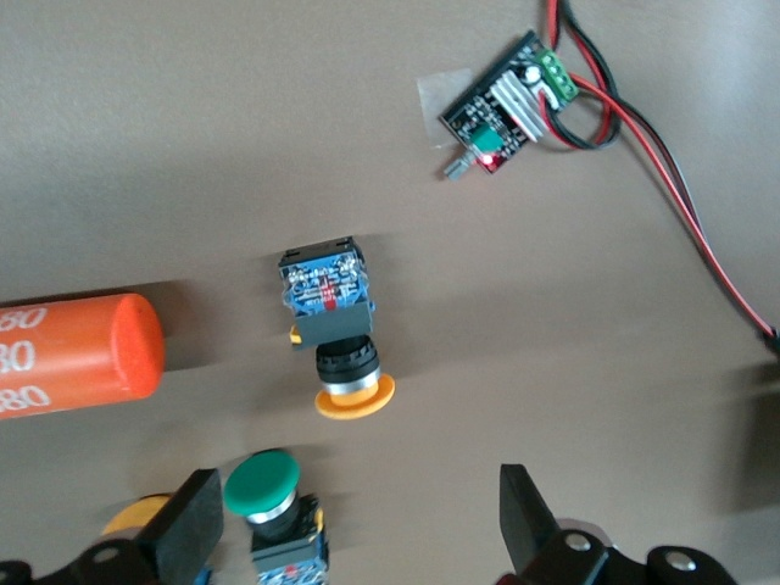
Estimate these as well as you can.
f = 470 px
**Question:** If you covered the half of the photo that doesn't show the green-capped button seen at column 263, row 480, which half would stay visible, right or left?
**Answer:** left

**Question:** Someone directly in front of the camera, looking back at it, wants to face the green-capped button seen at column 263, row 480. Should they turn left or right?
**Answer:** right

